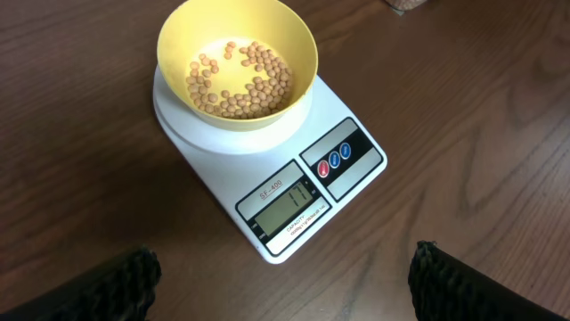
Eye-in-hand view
If the end effector should aim straight at the bowl near (237, 53), what in-plane move is needed?
1) 4.6cm to the right / 4.4cm up
2) 4.6cm to the left / 4.4cm up
3) 4.6cm to the left / 4.4cm down
4) 4.6cm to the right / 4.4cm down
Answer: 2
What's the camera depth reading for the bowl near (237, 53)?
1) 12.8cm
2) 26.4cm
Answer: 2
If the end effector travels 9.2cm straight along where it's pointed, does it stop short of the scale near (294, 186)?
1) No
2) Yes
Answer: 2
What is the lateral distance, with direction, from the gripper tips to the scale near (294, 186) (cm)?
Answer: 0.6cm to the right.
